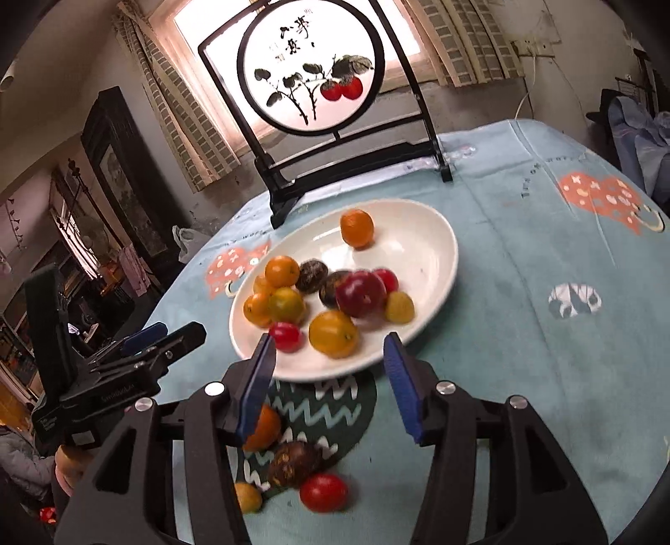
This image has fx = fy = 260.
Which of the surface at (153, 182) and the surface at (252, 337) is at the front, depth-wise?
The surface at (252, 337).
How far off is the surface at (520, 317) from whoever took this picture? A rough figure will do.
Approx. 158 millimeters.
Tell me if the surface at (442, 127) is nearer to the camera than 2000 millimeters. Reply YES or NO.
YES.
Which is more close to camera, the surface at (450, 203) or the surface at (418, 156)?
The surface at (450, 203).
